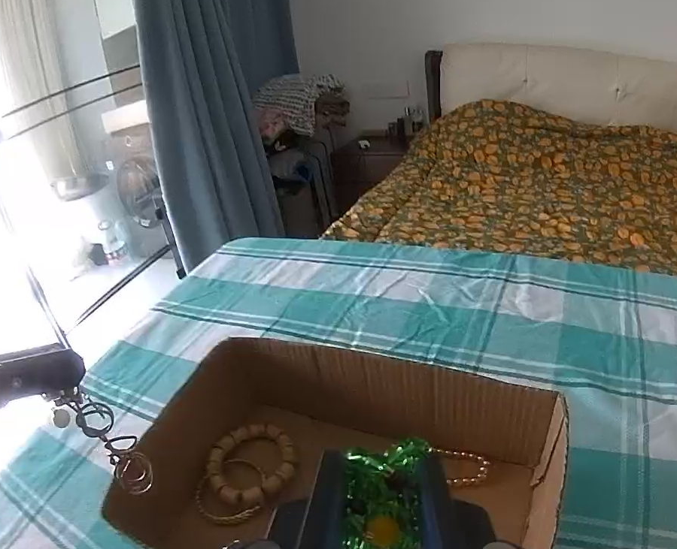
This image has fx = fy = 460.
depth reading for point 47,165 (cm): 261
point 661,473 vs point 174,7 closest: point 661,473
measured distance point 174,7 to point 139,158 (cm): 105
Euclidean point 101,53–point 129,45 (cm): 25
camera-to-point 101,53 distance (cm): 244
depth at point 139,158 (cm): 239
